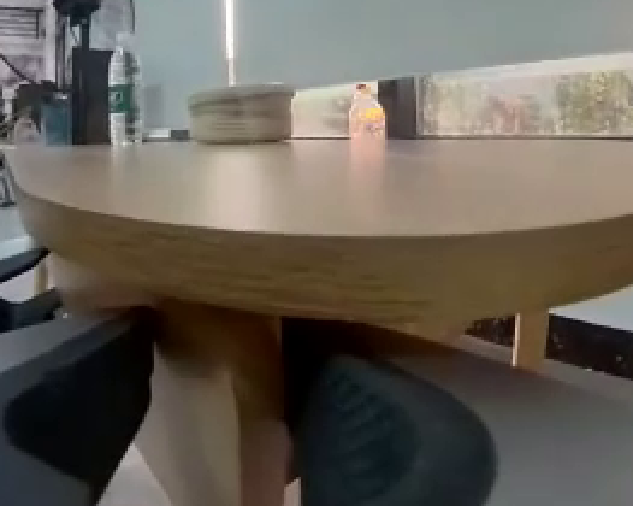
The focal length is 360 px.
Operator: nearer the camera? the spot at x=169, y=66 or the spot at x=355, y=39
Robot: spot at x=355, y=39
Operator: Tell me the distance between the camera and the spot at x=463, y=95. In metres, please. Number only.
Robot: 1.182
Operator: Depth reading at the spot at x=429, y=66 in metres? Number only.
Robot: 1.056
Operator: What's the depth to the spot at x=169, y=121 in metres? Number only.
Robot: 2.382
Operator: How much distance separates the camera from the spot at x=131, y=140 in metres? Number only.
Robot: 0.635
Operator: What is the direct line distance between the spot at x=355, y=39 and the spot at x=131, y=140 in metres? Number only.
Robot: 0.947
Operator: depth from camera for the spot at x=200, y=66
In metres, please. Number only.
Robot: 1.941
